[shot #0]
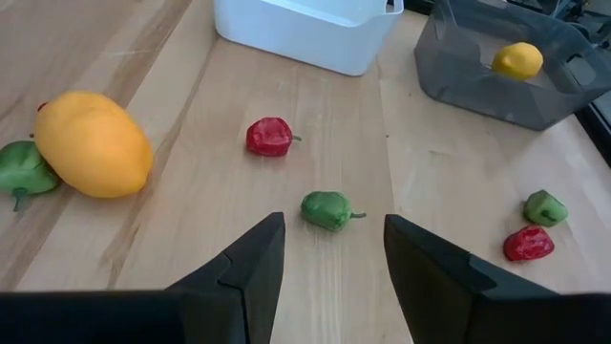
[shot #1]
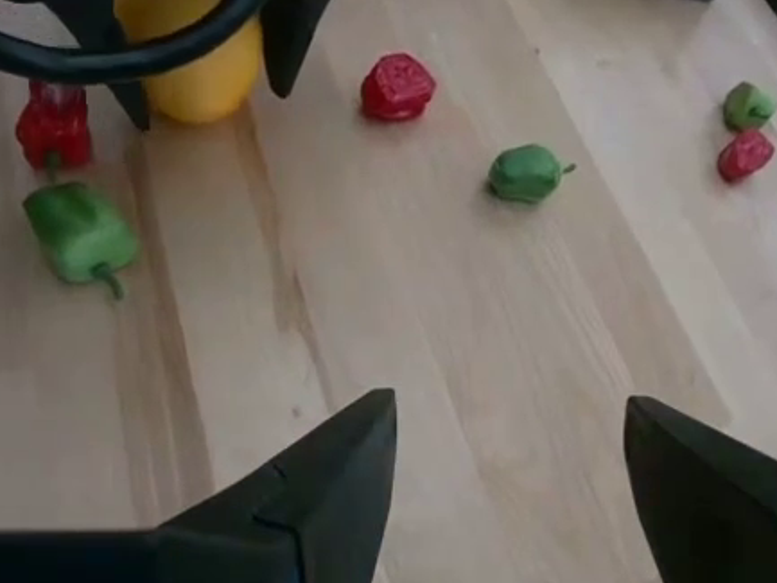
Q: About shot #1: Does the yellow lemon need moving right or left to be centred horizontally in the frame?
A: right
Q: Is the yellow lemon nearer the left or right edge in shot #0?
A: right
